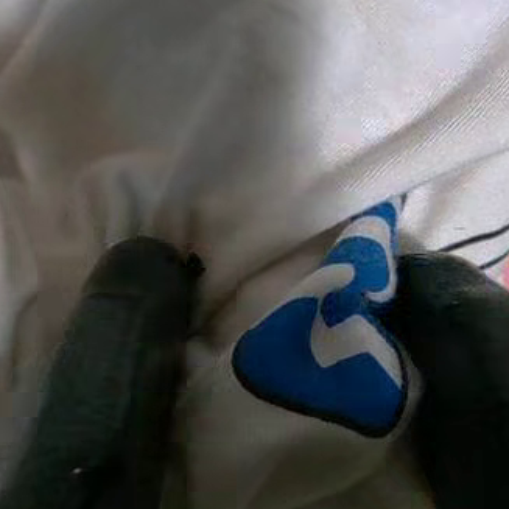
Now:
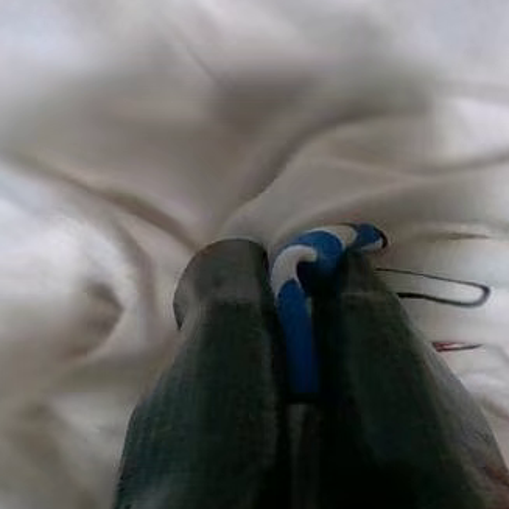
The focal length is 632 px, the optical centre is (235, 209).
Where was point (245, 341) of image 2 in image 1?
on the gripper
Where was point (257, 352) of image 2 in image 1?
on the gripper
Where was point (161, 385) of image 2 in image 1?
on the gripper
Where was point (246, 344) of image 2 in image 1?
on the gripper
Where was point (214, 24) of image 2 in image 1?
out of view
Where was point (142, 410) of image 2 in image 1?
on the gripper
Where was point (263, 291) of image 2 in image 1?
on the gripper
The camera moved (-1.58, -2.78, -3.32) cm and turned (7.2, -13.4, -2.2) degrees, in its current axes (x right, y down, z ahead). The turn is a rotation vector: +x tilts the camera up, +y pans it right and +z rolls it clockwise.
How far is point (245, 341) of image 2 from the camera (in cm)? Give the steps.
Match in image 1: it moves with the camera, so can't triangulate
Depth by eye ≈ 6.7 cm
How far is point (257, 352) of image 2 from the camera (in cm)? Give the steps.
Match in image 1: it moves with the camera, so can't triangulate
Depth by eye ≈ 6.6 cm
